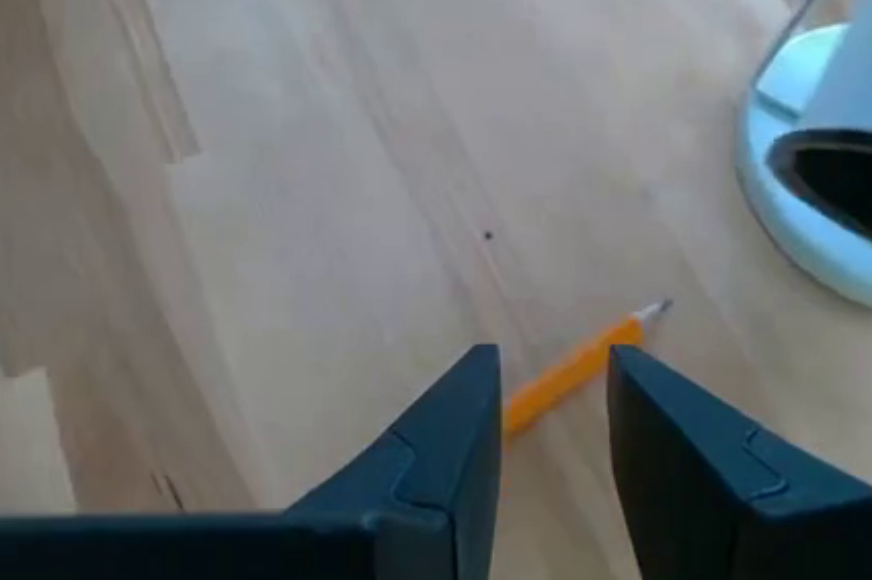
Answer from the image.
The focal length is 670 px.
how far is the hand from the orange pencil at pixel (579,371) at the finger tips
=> 7.8 centimeters
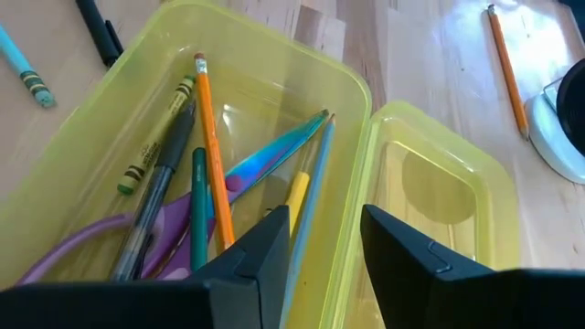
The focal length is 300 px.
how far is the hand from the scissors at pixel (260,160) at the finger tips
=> 8.4 centimeters
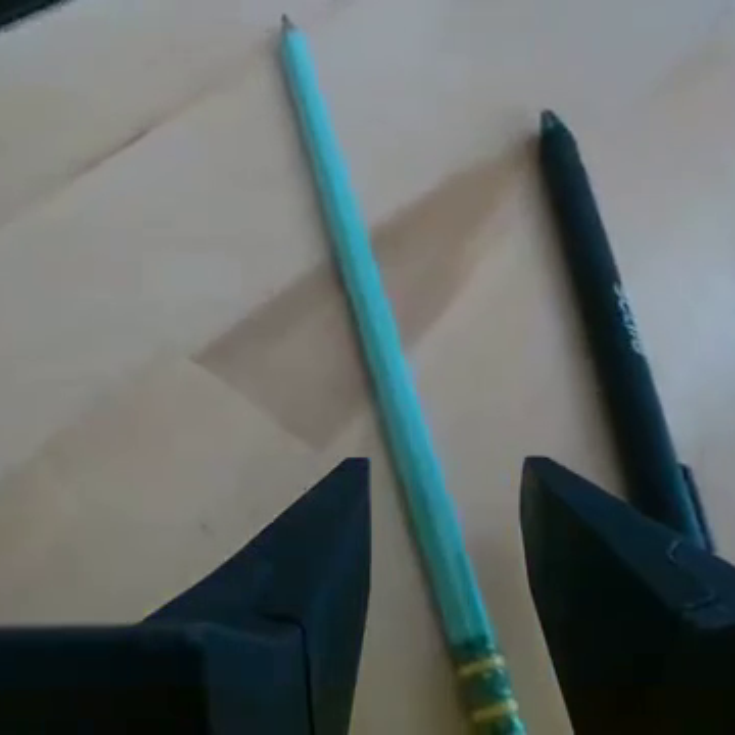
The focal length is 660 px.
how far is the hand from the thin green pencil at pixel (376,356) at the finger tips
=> 2.9 centimeters
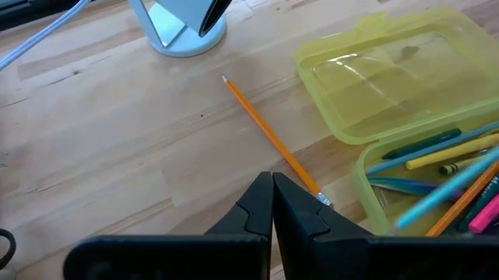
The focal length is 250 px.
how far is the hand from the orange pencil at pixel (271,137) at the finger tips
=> 15.9 centimeters
